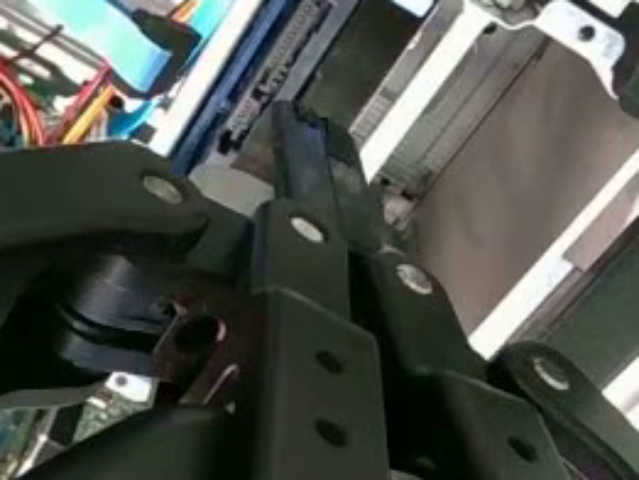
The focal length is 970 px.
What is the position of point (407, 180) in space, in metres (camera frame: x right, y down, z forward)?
(0.033, -0.023, 0.371)

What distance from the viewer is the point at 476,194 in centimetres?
32.1

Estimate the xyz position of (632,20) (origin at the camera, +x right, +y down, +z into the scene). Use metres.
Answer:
(0.056, -0.040, 0.180)

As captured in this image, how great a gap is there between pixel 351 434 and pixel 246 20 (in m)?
0.13

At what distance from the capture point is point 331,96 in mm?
198

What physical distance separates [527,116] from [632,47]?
133mm

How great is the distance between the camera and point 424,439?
0.10 m

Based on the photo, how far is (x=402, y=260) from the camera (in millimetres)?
136

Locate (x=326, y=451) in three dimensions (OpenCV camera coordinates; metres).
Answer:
(0.000, 0.018, 0.081)

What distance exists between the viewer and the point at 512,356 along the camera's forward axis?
12.4 cm

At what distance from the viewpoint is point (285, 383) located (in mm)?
87

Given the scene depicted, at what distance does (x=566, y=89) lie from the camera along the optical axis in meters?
0.29

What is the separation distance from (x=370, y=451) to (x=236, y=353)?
19mm

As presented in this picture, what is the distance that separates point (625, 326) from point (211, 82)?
97 millimetres

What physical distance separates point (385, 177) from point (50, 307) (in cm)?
27.1

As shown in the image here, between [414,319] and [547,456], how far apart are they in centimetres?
2.8

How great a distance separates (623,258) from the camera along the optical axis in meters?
0.19

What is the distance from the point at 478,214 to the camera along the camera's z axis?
12.21 inches
